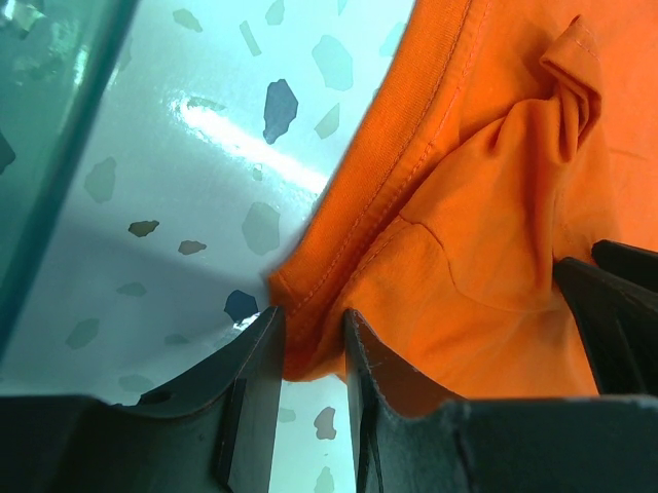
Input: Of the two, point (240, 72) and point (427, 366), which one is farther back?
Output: Point (427, 366)
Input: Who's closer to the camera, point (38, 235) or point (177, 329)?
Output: Point (38, 235)
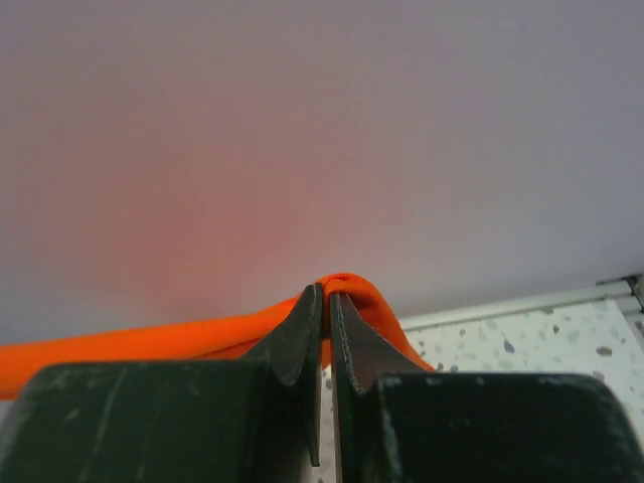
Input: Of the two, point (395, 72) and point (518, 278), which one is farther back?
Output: Point (518, 278)
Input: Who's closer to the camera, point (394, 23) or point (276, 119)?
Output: Point (394, 23)
